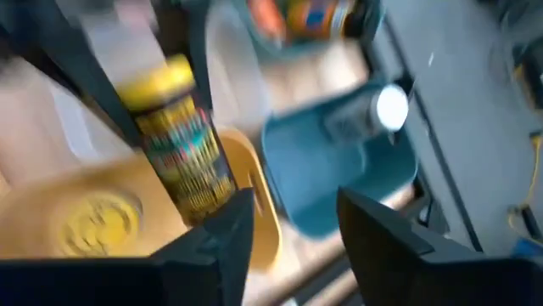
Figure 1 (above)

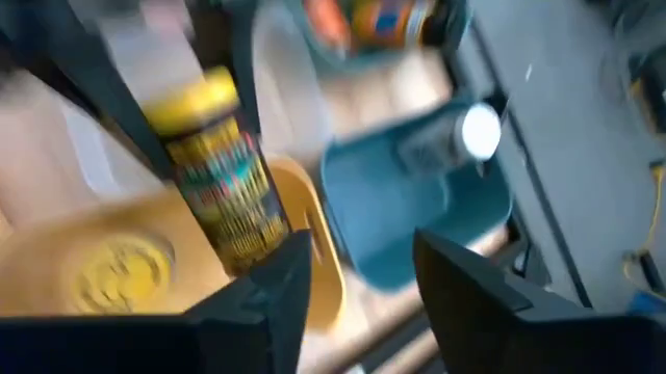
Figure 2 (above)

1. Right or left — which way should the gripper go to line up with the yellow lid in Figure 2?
left
